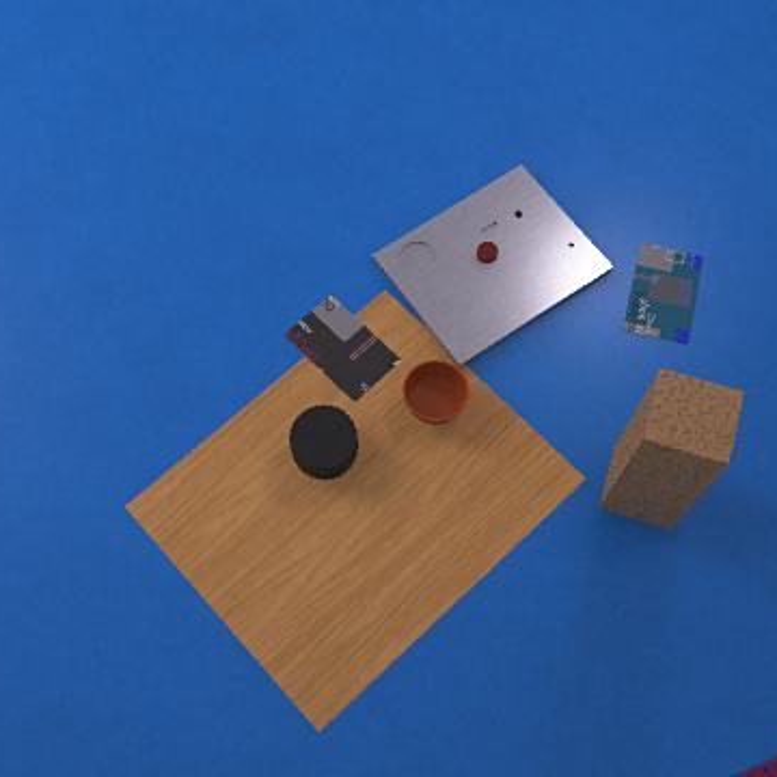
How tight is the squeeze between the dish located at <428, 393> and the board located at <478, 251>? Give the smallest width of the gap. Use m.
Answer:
0.01 m
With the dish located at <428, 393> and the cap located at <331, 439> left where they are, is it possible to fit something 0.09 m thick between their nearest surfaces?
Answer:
No
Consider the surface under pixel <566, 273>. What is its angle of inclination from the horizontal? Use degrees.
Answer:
0 deg
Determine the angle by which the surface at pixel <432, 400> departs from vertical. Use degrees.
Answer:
90 deg
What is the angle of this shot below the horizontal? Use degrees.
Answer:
67 deg
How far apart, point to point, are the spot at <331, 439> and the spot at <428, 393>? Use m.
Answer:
0.09 m
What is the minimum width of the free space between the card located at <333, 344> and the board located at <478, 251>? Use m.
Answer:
0.03 m
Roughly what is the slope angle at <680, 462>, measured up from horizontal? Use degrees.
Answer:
89 deg
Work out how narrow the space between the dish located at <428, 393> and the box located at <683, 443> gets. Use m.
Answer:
0.12 m
